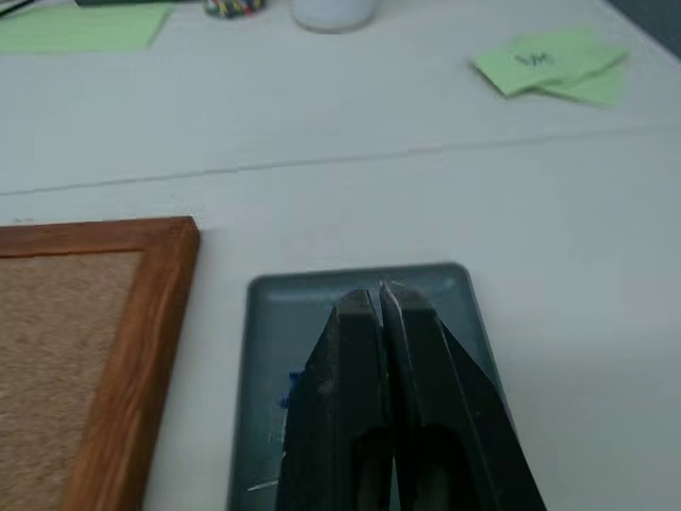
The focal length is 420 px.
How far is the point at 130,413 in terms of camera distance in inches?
5.55

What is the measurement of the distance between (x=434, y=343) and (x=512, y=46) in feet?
1.06

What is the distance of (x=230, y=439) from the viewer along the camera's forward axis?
5.74 inches

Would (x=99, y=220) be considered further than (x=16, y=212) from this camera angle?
No

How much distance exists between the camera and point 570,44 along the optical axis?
312 millimetres

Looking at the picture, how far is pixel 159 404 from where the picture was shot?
151mm

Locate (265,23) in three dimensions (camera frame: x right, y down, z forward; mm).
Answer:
(-62, -205, 367)

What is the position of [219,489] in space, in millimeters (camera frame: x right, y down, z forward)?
(-38, 76, 136)

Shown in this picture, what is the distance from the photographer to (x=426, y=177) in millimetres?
235

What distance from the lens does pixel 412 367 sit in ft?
0.22

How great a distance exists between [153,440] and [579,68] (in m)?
0.34

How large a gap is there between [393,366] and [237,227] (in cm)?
15.8

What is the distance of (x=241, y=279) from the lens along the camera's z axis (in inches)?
7.51

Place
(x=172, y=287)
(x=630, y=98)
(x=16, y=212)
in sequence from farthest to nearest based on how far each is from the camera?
(x=630, y=98) → (x=16, y=212) → (x=172, y=287)

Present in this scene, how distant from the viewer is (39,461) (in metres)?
0.14

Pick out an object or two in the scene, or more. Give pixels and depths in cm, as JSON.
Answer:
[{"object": "tray", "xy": [309, 314], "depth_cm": 17.1}]

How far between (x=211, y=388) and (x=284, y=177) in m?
0.12
